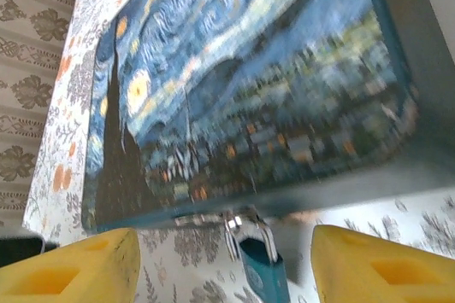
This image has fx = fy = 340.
2 in forward along the gripper axis — would that still leave it short of the padlock at pixel (266, 276)? Answer yes or no.
=> no
You're looking through the wrist camera. How would you move to aim straight at the padlock at pixel (266, 276)? Reply in plain English.
=> For the TCP to aim directly at the padlock at pixel (266, 276), the required in-plane correction is 0.7 in to the right and 2.0 in down.
